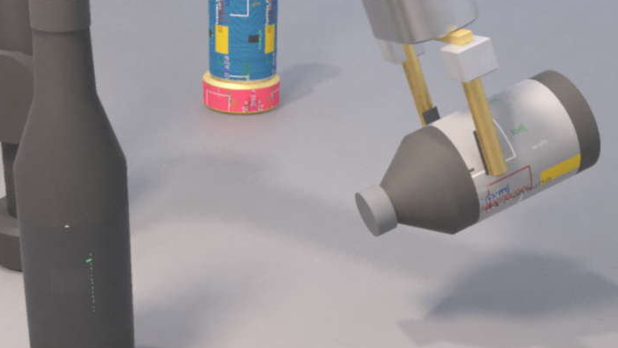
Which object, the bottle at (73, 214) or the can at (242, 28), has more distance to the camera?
The can

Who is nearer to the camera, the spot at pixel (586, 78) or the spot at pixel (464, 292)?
The spot at pixel (464, 292)

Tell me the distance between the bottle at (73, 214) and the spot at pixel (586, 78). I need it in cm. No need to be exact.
Roughly 86 cm

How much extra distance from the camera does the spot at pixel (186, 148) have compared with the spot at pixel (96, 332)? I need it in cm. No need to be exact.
Roughly 40 cm

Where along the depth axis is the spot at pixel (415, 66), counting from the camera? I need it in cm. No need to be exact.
Roughly 60 cm

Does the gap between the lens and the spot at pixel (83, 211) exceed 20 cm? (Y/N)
Y

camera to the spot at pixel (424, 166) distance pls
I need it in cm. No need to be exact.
Roughly 56 cm

